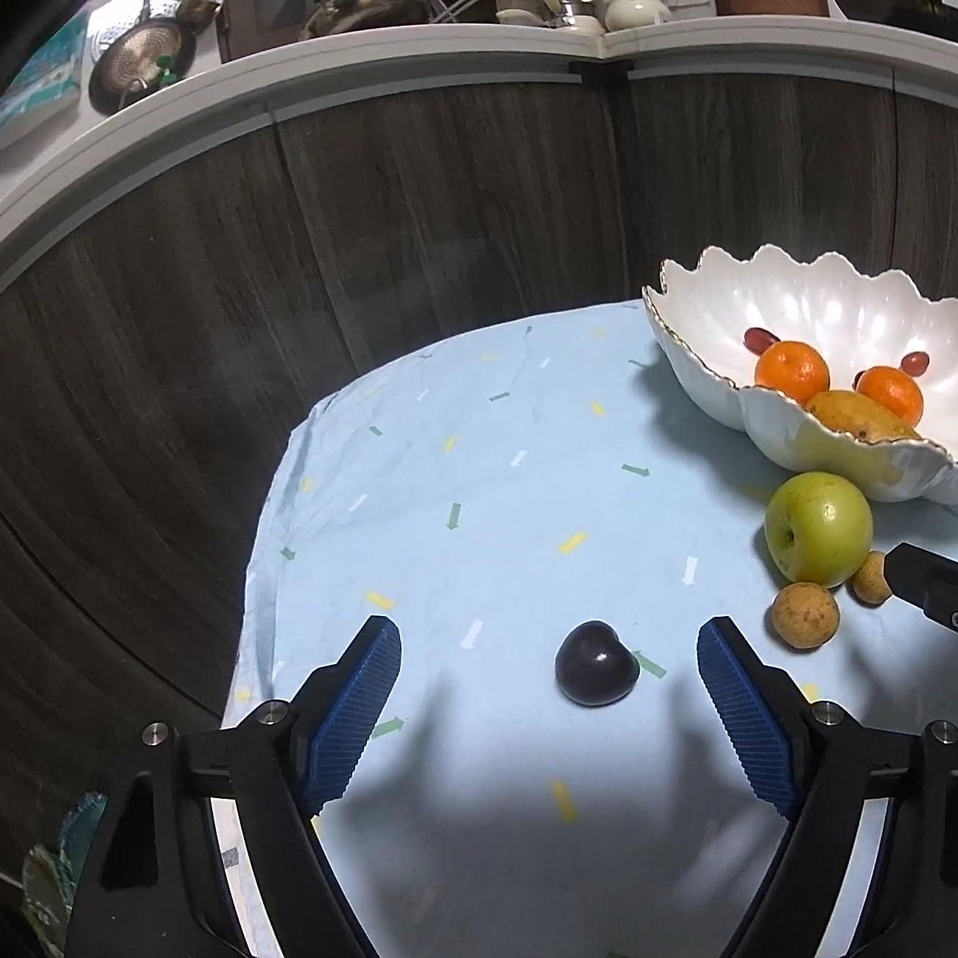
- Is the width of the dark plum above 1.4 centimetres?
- Yep.
